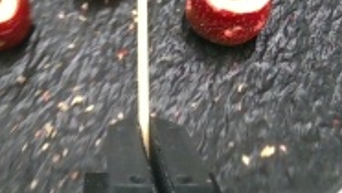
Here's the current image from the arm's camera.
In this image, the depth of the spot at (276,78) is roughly 16.0 cm.
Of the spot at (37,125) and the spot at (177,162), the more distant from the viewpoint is the spot at (37,125).
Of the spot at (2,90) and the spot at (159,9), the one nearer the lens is the spot at (2,90).
